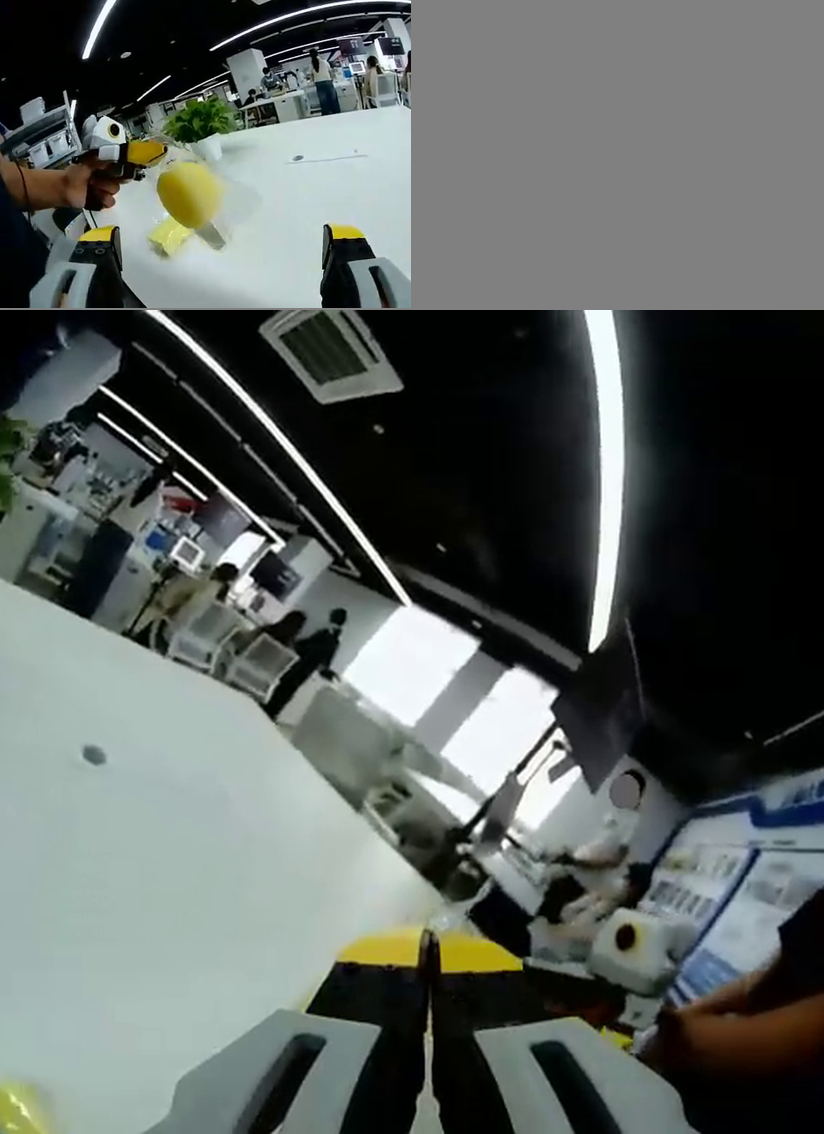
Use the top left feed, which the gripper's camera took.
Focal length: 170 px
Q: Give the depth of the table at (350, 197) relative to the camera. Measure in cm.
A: It's 26.5cm away.
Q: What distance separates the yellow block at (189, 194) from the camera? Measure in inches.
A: The camera is 6.8in from the yellow block at (189, 194).
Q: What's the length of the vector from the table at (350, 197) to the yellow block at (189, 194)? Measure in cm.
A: Roughly 34.6cm in a straight line.
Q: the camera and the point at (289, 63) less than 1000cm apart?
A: Yes.
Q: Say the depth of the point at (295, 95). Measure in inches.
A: About 104.8in from the camera.
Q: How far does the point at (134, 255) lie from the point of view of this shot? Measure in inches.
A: It's about 14.6in away.
